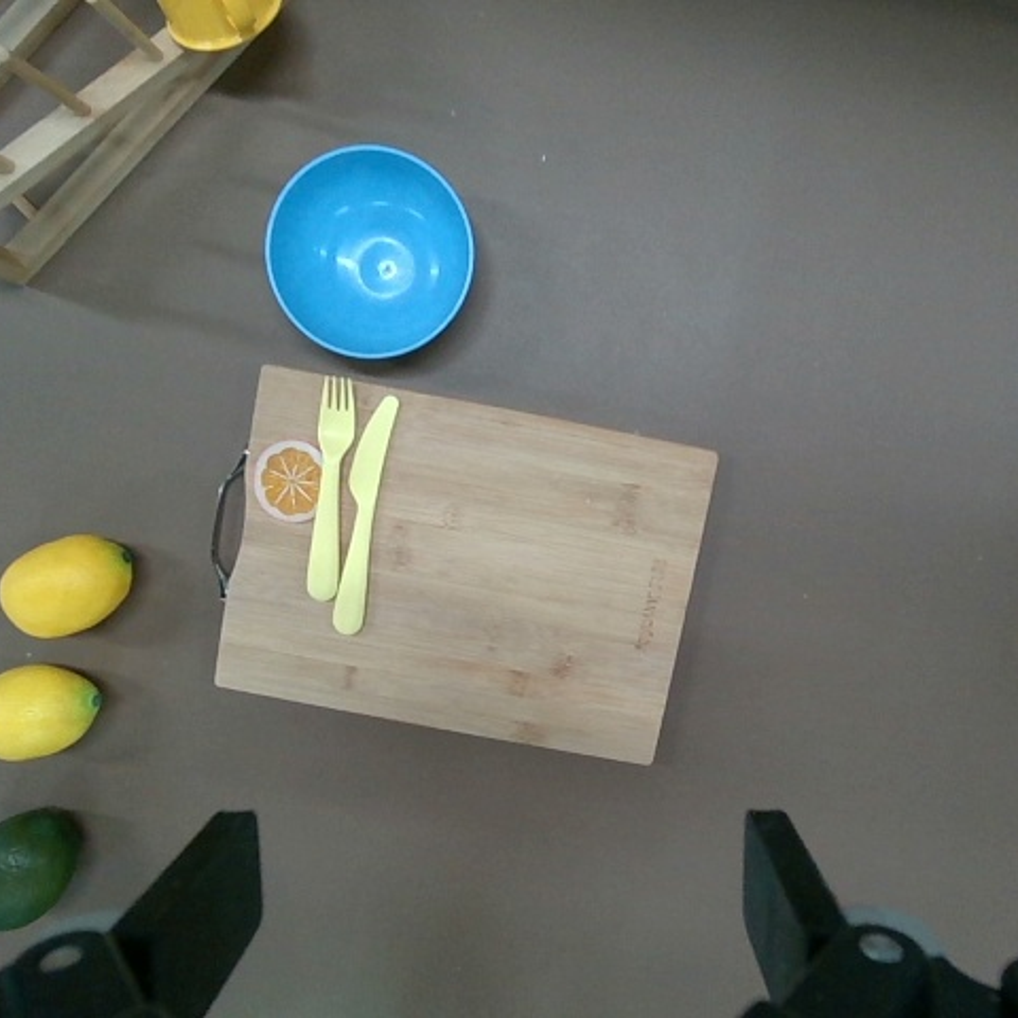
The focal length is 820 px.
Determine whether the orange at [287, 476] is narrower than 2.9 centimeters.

no

